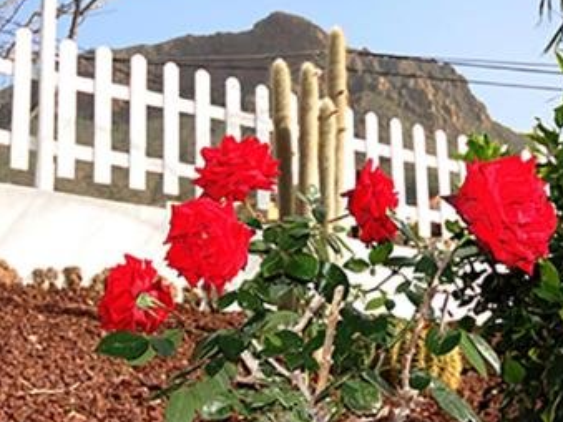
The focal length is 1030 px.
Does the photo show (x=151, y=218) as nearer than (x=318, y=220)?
No

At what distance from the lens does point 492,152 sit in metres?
3.06

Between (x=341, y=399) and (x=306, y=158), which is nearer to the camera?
(x=341, y=399)

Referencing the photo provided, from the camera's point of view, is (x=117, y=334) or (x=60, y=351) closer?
(x=117, y=334)

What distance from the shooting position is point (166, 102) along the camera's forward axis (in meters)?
7.31

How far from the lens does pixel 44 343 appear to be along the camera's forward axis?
4.30 m

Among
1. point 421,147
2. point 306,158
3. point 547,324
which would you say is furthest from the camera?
point 421,147

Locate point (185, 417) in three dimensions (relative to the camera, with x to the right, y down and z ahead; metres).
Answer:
(-0.17, 0.36, 1.82)

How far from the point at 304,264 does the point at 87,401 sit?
1799 mm

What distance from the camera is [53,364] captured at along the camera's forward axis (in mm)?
3977

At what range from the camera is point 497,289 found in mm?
3075

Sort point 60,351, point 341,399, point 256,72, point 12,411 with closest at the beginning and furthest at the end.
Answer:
point 341,399 → point 12,411 → point 60,351 → point 256,72

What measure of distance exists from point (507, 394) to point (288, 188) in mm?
2766

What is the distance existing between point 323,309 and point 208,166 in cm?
41

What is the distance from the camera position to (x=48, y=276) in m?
6.24

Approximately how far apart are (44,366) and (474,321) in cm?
190

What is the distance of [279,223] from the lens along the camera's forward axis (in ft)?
7.09

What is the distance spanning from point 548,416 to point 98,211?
423cm

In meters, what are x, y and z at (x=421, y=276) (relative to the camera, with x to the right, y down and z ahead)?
(0.31, 0.14, 2.27)

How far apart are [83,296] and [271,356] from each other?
3696 mm

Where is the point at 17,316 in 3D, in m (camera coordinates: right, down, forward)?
(-1.19, 0.48, 4.70)

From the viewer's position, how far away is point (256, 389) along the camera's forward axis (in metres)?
2.16

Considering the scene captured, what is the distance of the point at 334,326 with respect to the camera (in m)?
2.15
